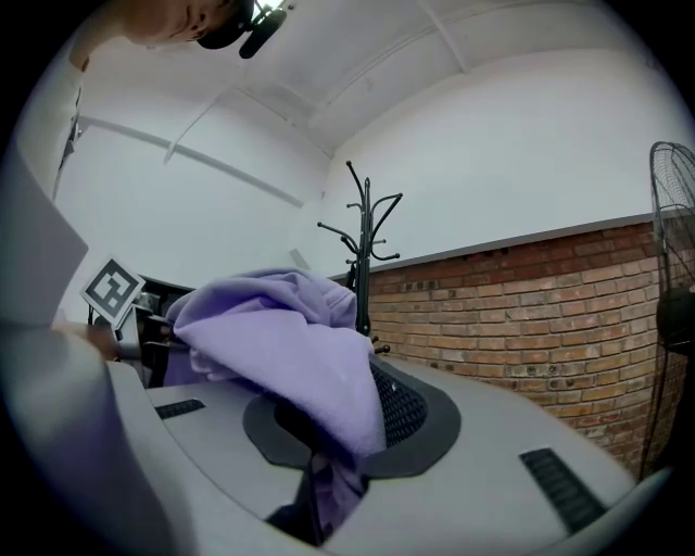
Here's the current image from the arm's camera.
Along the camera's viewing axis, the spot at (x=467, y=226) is 600 millimeters out.
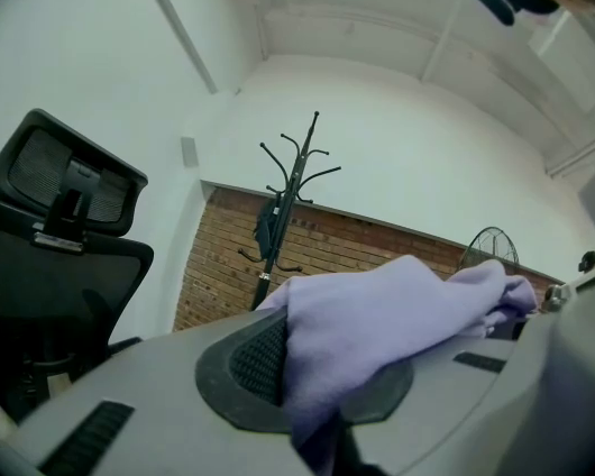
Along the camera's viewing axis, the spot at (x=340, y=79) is 1141 millimeters out.
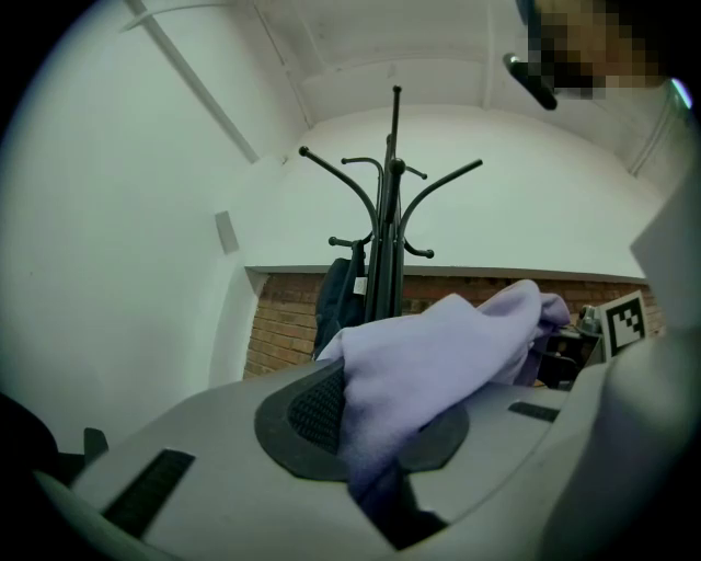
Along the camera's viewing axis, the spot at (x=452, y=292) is 601 millimeters out.
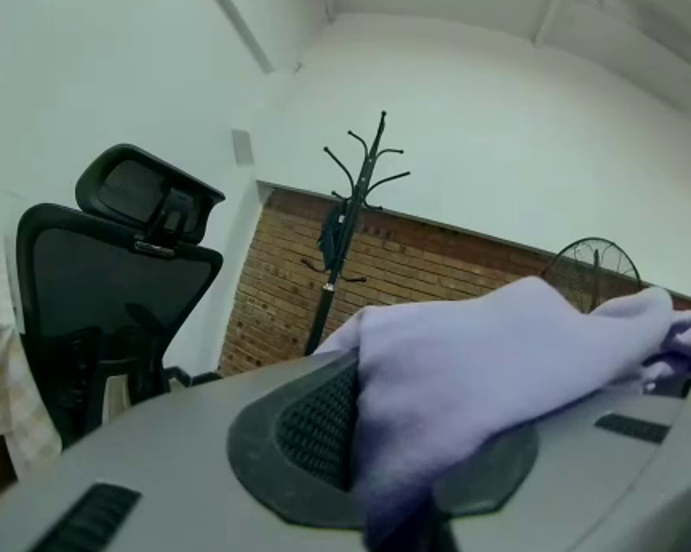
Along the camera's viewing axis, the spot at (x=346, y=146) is 1268 millimeters out.
